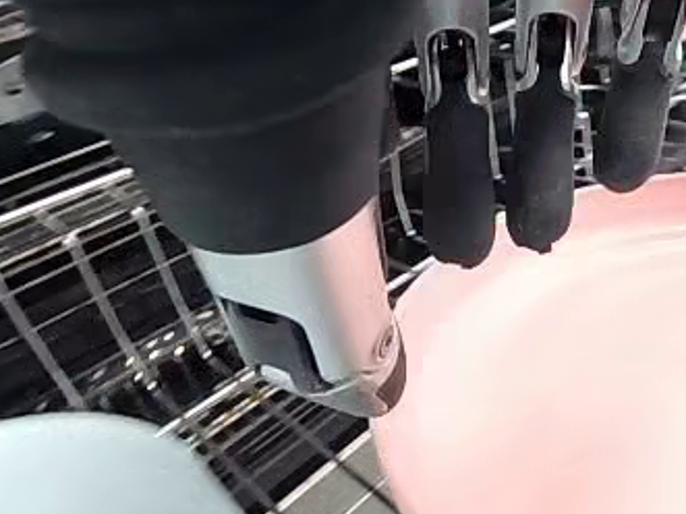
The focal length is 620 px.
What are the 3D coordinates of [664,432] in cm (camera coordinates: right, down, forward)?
(9.6, 5.3, 17.5)

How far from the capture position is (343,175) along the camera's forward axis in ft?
0.247

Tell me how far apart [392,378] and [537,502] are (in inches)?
3.36

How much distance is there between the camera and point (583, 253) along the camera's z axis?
0.239m

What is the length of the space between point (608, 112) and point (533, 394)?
94mm

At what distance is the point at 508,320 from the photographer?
22.7cm

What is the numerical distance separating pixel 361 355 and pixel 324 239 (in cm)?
2.3

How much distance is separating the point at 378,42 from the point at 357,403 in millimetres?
58

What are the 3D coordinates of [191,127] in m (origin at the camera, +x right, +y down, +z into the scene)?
(-0.015, -0.013, 0.065)

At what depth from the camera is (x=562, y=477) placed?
169 millimetres

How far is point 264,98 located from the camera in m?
0.063

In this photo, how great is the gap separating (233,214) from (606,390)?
159 mm

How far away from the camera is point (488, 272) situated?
0.748 ft

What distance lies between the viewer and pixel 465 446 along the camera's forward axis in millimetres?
179

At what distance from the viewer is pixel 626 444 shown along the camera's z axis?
17.5 centimetres

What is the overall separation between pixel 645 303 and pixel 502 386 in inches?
2.83

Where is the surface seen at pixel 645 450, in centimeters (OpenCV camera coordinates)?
(8.8, 5.7, 17.2)

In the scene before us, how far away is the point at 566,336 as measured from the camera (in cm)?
21.7
